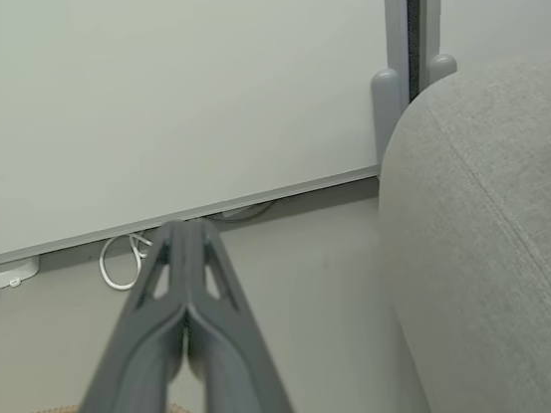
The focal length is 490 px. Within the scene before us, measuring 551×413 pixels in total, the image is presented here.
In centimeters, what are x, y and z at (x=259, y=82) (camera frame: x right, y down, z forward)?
(-2.5, -18.1, 71.5)

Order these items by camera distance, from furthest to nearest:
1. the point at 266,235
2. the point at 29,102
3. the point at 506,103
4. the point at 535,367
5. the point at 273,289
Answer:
the point at 266,235, the point at 273,289, the point at 29,102, the point at 506,103, the point at 535,367

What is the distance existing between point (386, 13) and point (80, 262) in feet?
2.186

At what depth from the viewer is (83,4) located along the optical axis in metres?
0.606

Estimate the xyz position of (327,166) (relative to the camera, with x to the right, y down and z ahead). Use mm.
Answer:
(81, -65, 823)

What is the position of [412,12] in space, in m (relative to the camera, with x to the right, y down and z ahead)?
(0.184, -0.268, 0.708)

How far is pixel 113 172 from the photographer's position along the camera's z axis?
2.493 feet

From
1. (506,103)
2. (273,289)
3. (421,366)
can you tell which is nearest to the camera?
(506,103)

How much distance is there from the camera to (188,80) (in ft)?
2.273

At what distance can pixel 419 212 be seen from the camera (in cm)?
41.5

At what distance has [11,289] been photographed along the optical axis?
856 mm

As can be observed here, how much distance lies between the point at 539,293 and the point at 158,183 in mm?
610

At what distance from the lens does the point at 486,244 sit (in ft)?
1.068

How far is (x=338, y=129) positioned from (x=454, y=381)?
1.609 feet

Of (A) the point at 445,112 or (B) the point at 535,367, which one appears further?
(A) the point at 445,112

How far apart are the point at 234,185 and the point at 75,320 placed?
13.80 inches

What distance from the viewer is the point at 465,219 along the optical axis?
1.154ft

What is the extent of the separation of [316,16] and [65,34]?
1.120 feet

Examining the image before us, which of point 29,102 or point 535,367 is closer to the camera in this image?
point 535,367

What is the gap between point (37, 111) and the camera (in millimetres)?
676

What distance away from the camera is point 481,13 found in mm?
715

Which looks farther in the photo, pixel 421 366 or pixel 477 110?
pixel 421 366

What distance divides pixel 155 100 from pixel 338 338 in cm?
42.5
